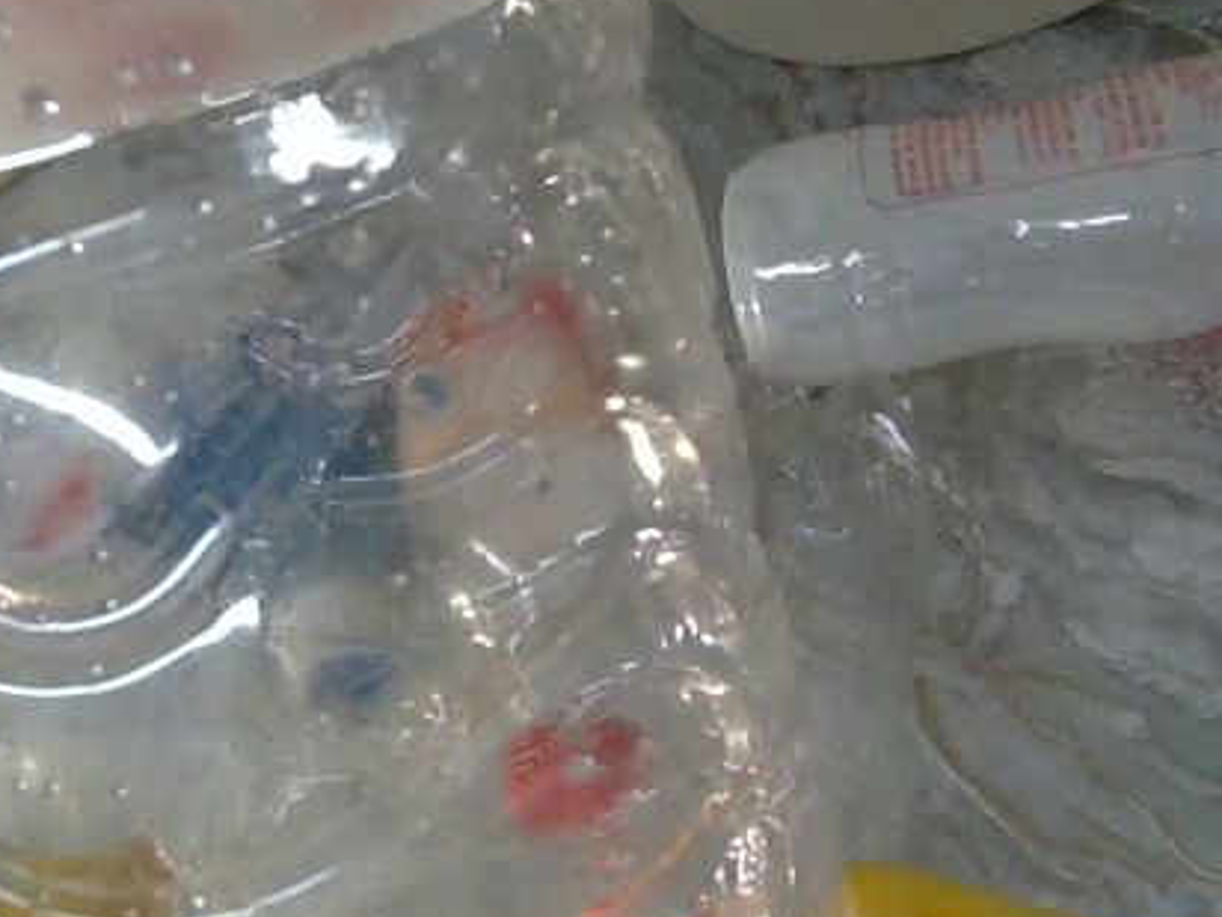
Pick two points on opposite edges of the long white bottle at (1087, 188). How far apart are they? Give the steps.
Actual size ≈ 5.0 cm
Edge pixels: (1071, 90), (1112, 342)
Size in pixels = √((1112 − 1071)² + (342 − 90)²) = 255 px
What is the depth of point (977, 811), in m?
0.238
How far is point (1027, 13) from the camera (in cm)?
29.3
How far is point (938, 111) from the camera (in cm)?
30.7
